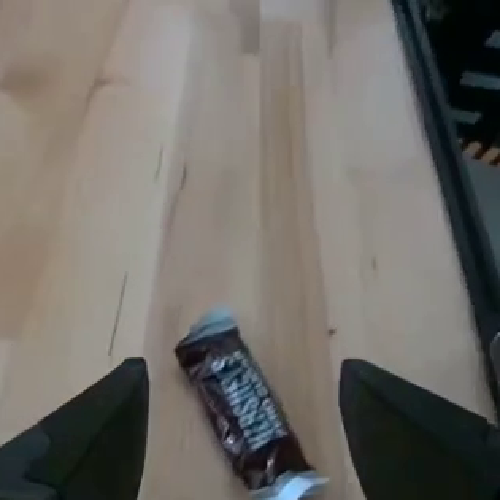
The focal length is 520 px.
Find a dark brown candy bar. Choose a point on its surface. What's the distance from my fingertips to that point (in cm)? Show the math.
Where the fingertips would meet: at (247, 380), depth: about 11.0 cm
Dark brown candy bar: at (253, 430), depth: about 17.1 cm
Forward = object depth - fingertip depth = 17.1 - 11.0 = 6.1 cm
Right of the fingertips: about 0.8 cm
Down from the fingertips: about 2.8 cm
Total distance = sqrt(forward^2 + right^2 + down^2) = sqrt(6.1^2 + 0.8^2 + 2.8^2) = 6.8 cm
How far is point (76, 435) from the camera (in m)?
0.071
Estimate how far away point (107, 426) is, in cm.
7.4
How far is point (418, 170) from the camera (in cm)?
27.2
